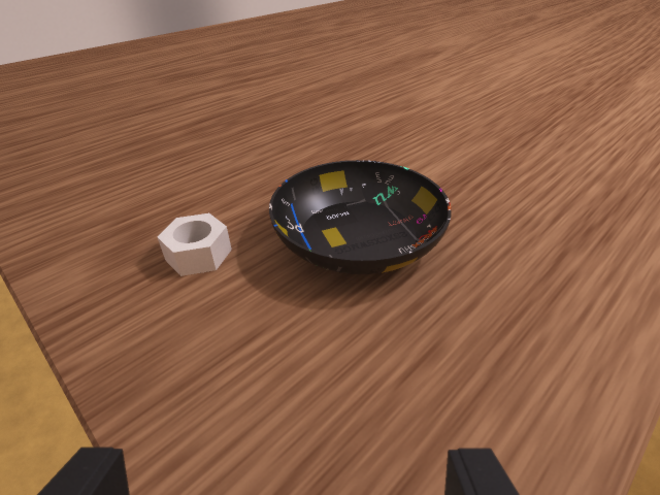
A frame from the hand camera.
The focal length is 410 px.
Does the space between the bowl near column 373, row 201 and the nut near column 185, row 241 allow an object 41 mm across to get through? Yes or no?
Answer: no
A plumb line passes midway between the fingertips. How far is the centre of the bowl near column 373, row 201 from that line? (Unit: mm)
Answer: roughly 162 mm
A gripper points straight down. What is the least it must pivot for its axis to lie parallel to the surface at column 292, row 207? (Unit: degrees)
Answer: roughly 41°
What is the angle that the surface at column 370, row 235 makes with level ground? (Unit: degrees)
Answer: roughly 0°
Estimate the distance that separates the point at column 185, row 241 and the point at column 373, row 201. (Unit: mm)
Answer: roughly 119 mm
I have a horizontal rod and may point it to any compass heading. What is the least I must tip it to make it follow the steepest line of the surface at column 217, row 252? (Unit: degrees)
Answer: roughly 89°
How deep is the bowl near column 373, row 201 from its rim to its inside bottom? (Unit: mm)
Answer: roughly 22 mm
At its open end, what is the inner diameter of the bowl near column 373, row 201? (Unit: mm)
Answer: roughly 97 mm
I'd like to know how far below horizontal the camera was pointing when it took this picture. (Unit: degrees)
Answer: roughly 39°
